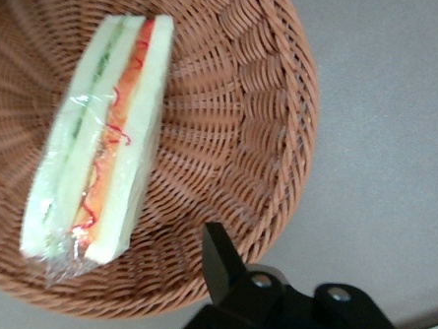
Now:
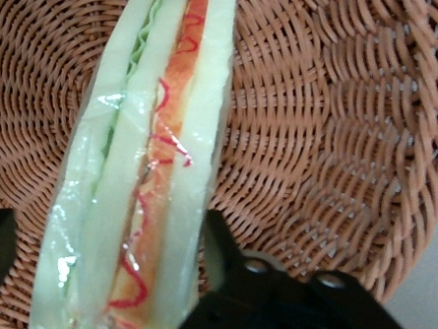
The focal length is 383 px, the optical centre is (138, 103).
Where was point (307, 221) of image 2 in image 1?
[227, 193]
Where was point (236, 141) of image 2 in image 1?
[176, 133]
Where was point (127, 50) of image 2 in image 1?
[94, 66]
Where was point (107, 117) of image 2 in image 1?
[77, 112]
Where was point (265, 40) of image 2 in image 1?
[197, 60]
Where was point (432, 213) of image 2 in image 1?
[298, 184]
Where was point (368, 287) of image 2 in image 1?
[258, 235]
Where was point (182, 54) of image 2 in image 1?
[131, 70]
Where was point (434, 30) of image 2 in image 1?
[298, 61]
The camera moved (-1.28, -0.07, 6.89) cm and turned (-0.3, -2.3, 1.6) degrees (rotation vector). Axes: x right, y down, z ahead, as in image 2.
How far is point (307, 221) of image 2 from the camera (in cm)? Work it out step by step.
Match in image 1: (227, 193)
Lens distortion: small
With the camera's turn undone = (227, 193) rotated by (0.3, 2.3, -1.6) degrees = (246, 189)
Shift in x = 246 - 307 = -61 px
Pixels from centre = 246 - 138 = 108 px
Depth = (focal length * move right - pixels from centre * move ahead) / shift = (383 * (-1.28) - 108 * 6.89) / (-61) = (-490.24 - 744.12) / (-61) = -1234.36 / (-61) = 20.2 cm
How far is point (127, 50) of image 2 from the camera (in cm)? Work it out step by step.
Match in image 1: (94, 66)
Lens distortion: small
With the camera's turn undone = (94, 66) rotated by (0.3, 2.3, -1.6) degrees = (108, 65)
Shift in x = 108 - 127 = -19 px
Pixels from centre = 108 - 138 = -30 px
Depth = (focal length * move right - pixels from centre * move ahead) / shift = (383 * (-1.28) - (-30) * 6.89) / (-19) = (-490.24 - (-206.7)) / (-19) = -283.54 / (-19) = 14.9 cm
